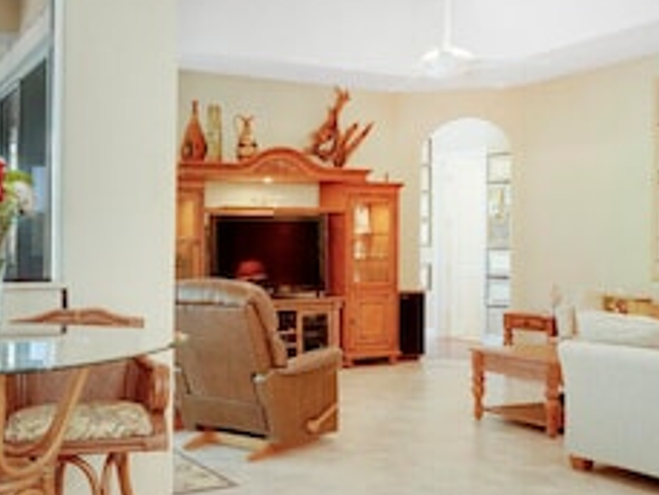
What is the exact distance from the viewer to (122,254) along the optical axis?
3.50 meters

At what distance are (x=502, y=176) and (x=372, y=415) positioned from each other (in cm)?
572

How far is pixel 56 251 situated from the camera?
11.1 ft

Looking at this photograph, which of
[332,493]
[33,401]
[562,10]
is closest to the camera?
[33,401]

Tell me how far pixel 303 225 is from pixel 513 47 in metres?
2.50

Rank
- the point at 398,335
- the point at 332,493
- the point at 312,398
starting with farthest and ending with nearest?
the point at 398,335 > the point at 312,398 > the point at 332,493

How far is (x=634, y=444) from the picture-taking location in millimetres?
4318

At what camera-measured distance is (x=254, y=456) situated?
15.9ft

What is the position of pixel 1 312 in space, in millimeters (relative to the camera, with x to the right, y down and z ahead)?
(-1234, 245, 3188)

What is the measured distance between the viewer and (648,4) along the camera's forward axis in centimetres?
663

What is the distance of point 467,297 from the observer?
36.9 feet

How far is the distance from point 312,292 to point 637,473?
443 centimetres

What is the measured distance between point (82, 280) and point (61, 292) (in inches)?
3.8

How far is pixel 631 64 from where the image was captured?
7.88 metres

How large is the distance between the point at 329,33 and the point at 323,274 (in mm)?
2273

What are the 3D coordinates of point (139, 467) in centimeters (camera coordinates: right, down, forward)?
(-78, 90, 347)

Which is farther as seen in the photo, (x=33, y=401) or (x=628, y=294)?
(x=628, y=294)

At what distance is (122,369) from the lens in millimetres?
3093

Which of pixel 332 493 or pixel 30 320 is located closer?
pixel 30 320

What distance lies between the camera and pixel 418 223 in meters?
9.36

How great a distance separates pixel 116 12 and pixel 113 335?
57.3 inches

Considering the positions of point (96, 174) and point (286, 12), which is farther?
point (286, 12)

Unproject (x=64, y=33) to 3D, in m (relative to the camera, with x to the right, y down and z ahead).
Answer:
(-1.04, -0.83, 3.40)
